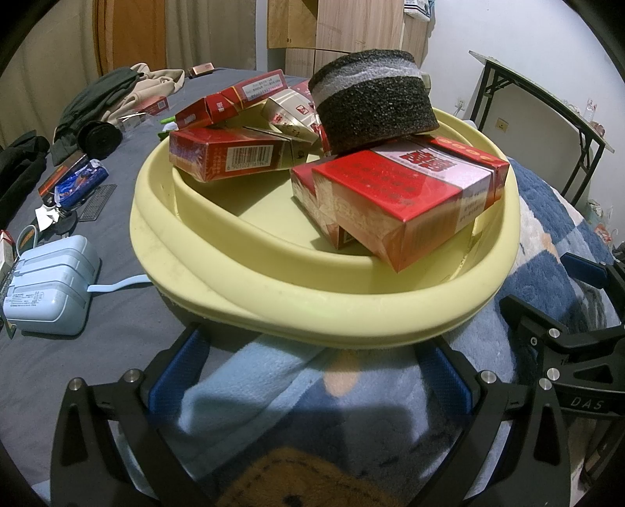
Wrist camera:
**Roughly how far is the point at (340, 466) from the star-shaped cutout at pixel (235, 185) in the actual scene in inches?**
I can't spot any star-shaped cutout.

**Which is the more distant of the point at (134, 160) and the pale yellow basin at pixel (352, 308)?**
The more distant is the point at (134, 160).

